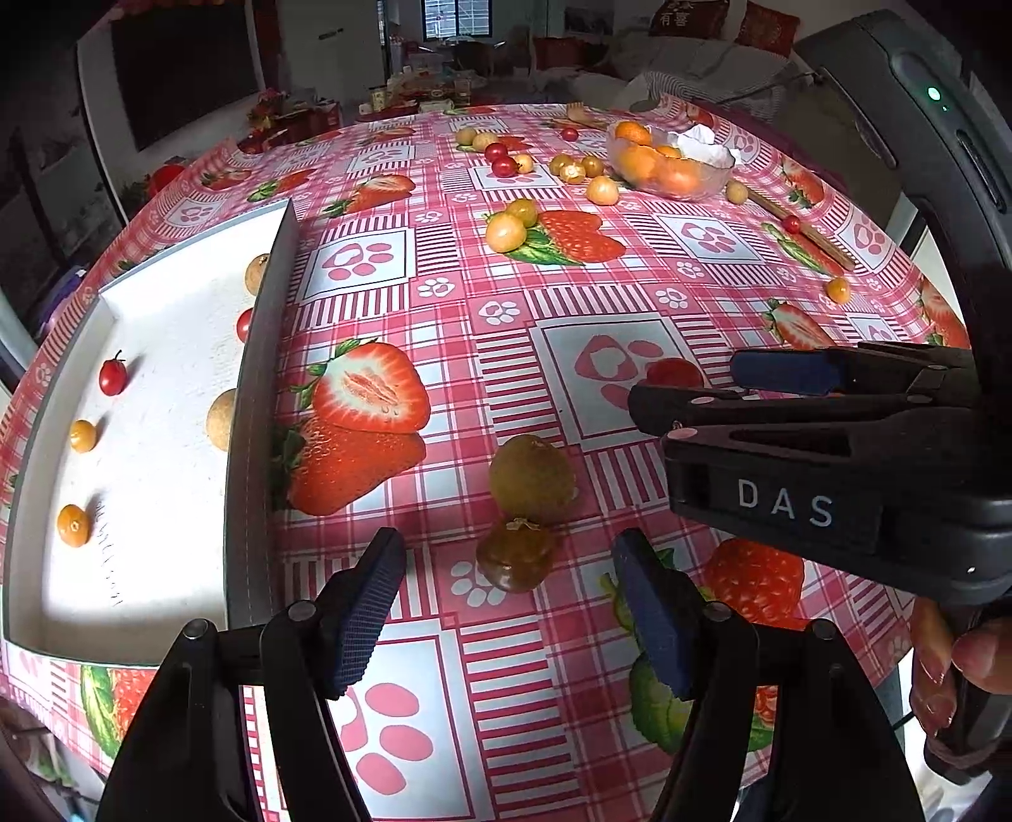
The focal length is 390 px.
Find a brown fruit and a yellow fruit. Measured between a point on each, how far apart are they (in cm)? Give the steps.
Brown fruit: pixel (514, 554), depth ≈ 10.5 cm
Yellow fruit: pixel (532, 480), depth ≈ 11.3 cm
Difference in the image plane ≈ 2.1 cm
Depth difference = 11.3 − 10.5 = 0.8 cm
Distance = √(difference in the image plane² + depth difference²) = √(2.1² + 0.8²) = 2.2 cm
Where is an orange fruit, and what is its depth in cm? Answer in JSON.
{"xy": [637, 164], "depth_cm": 25.4}
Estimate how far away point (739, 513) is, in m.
0.067
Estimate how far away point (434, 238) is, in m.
0.229
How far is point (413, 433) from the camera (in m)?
0.148
